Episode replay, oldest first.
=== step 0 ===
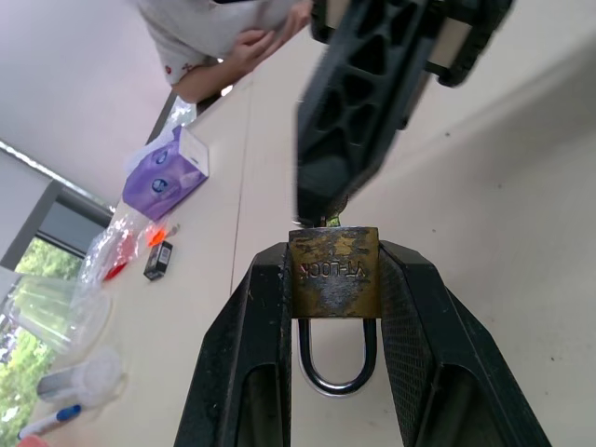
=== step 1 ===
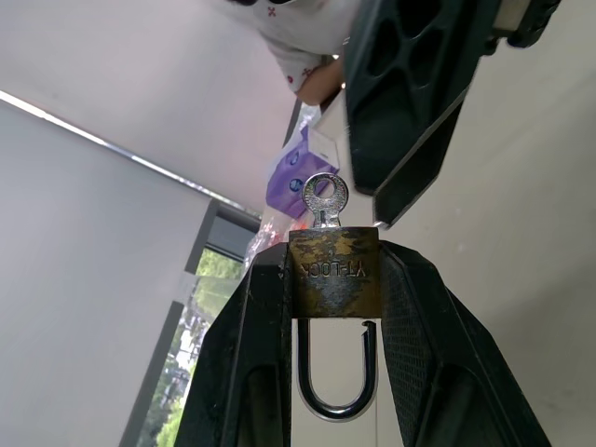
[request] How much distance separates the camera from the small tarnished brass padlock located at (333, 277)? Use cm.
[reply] 9.3 centimeters
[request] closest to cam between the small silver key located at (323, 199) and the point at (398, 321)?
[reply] the point at (398, 321)
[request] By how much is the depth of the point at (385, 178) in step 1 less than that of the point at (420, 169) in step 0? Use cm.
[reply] 18.2 centimeters
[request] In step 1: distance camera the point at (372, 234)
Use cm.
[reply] 9.3 centimeters
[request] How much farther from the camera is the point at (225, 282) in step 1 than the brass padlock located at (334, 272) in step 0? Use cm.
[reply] 48.6 centimeters
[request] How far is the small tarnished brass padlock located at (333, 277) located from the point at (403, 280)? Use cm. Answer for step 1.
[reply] 2.3 centimeters
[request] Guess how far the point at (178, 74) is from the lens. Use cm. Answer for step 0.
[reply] 92.7 centimeters
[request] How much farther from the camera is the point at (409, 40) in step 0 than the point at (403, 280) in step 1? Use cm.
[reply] 2.3 centimeters
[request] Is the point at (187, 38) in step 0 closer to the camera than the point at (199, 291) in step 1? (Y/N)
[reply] N
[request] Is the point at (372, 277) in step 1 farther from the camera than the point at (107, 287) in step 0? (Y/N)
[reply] N
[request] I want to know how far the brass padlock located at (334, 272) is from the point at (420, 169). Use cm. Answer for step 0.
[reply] 20.8 centimeters
